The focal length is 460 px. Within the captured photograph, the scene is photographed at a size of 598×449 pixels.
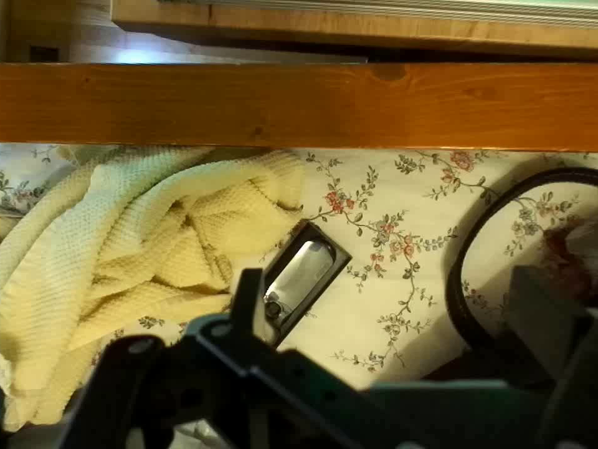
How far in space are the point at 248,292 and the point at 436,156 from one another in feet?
1.253

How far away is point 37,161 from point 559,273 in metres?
0.558

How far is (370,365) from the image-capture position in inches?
19.18

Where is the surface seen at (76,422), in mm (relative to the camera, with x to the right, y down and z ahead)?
(-41, 36, 84)

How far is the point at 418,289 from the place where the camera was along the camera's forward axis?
477 mm

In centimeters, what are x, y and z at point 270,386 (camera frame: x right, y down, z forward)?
(-0.5, 3.1, 8.8)

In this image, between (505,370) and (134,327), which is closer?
(505,370)

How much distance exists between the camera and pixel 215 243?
0.460 metres

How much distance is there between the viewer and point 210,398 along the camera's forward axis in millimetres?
115

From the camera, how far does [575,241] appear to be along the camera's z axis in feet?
1.420

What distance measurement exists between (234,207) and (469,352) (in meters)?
0.272

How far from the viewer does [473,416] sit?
0.286ft

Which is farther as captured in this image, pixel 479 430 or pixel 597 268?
pixel 597 268

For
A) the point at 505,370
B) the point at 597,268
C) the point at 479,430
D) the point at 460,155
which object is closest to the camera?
the point at 479,430

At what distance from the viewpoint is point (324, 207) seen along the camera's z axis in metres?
0.489

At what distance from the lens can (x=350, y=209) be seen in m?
0.486

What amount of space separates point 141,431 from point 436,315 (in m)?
0.428

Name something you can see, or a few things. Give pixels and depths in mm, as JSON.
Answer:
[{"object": "dark tray", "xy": [306, 277], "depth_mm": 492}]
